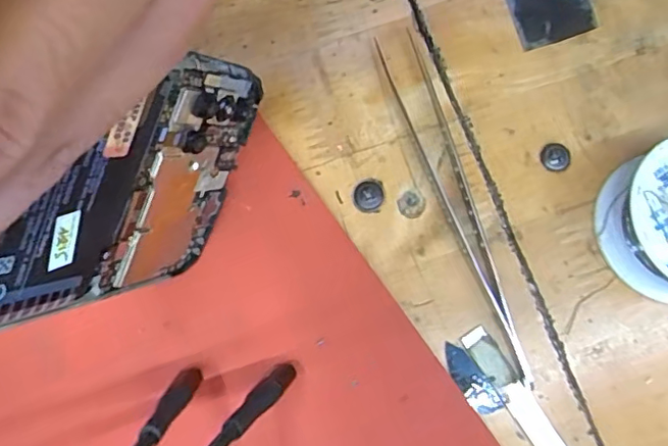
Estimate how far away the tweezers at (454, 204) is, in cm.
21.0
